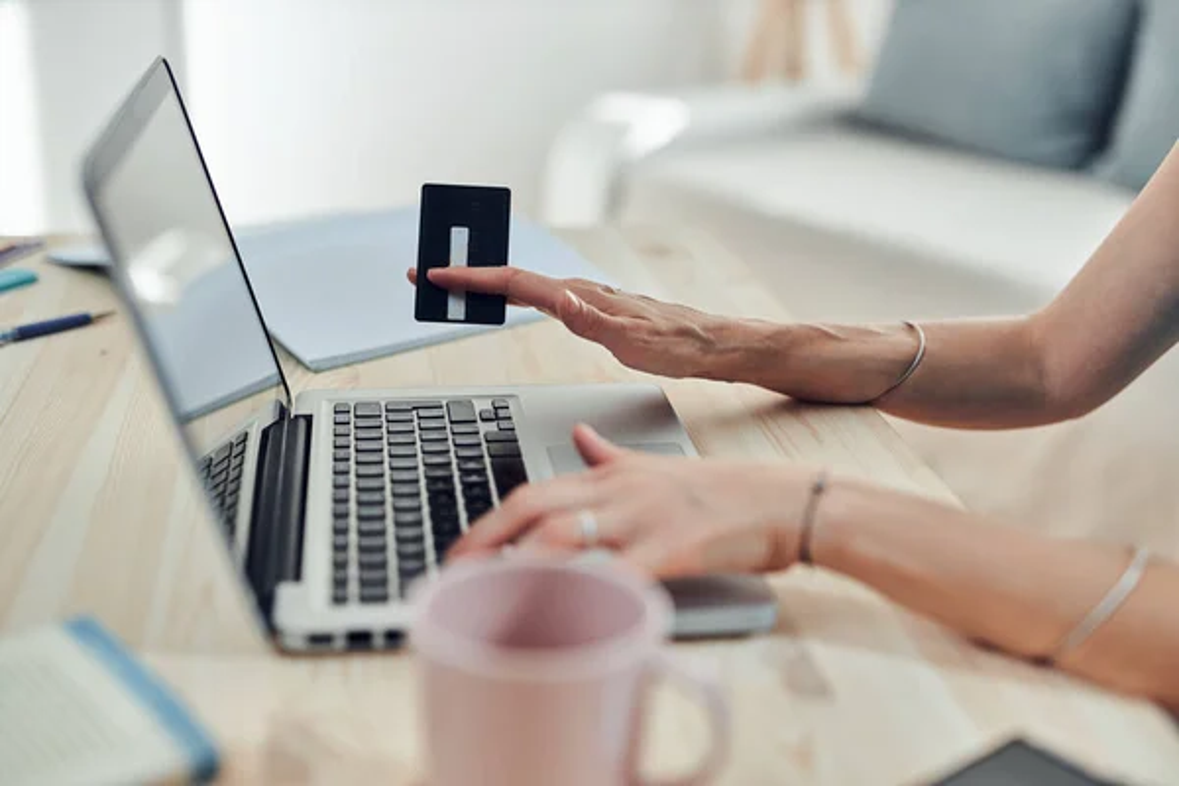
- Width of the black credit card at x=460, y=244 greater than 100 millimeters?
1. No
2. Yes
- 1
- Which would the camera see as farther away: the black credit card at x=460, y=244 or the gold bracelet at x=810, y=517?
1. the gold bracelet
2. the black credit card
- 2
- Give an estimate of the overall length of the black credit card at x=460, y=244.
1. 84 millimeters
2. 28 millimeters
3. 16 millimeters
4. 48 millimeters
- 1
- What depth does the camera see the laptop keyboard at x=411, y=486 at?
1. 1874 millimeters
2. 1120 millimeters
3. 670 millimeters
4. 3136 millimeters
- 2
